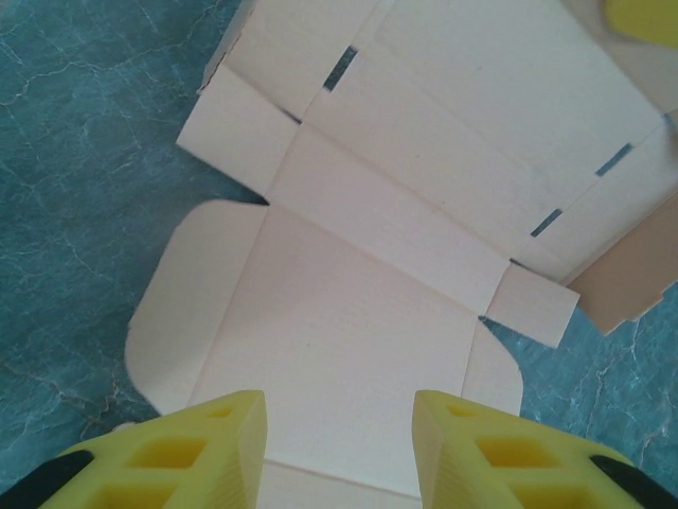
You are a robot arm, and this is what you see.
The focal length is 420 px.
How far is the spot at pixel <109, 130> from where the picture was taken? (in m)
0.17 m

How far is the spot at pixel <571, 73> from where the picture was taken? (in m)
0.19 m

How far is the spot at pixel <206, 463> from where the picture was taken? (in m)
0.06 m

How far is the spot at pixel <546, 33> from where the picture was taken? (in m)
0.18 m

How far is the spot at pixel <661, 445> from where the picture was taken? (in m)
0.30 m

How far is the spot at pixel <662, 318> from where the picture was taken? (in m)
0.33 m

